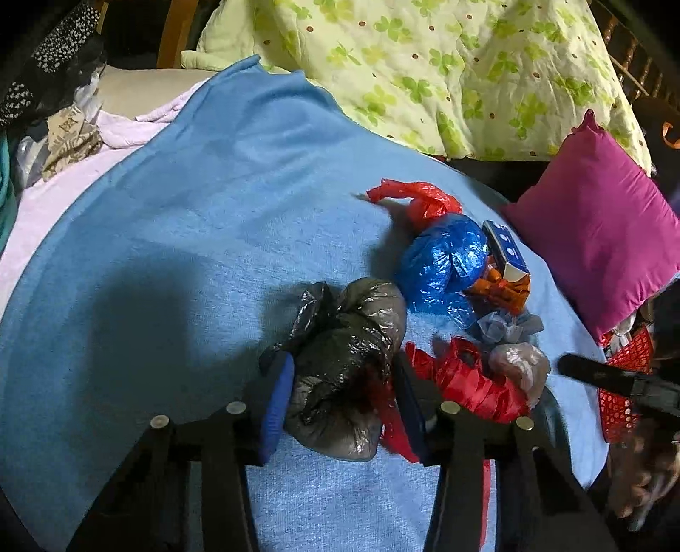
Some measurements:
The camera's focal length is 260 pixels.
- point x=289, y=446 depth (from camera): 12 cm
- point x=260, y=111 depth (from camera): 33 cm
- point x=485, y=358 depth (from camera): 19 cm
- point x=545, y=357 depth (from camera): 16 cm
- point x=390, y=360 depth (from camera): 13 cm
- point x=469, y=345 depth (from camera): 18 cm
